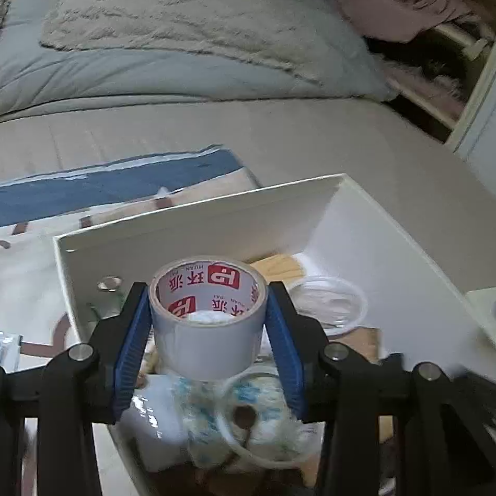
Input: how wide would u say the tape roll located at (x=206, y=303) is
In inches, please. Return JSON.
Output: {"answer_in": 1.5}
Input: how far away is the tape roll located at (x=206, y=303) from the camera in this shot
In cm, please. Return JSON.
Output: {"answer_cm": 13.6}
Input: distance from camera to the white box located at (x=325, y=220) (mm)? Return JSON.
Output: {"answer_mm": 326}
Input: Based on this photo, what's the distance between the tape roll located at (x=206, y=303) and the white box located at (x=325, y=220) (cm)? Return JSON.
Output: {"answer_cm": 23.1}
